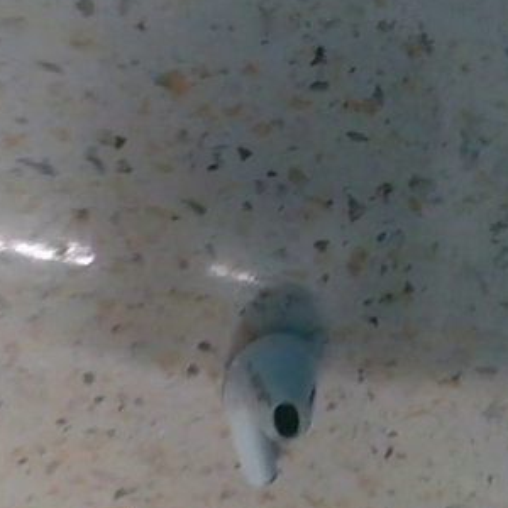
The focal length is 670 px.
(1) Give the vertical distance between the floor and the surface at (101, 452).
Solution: 0 centimetres.
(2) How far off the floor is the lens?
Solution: 9 centimetres.
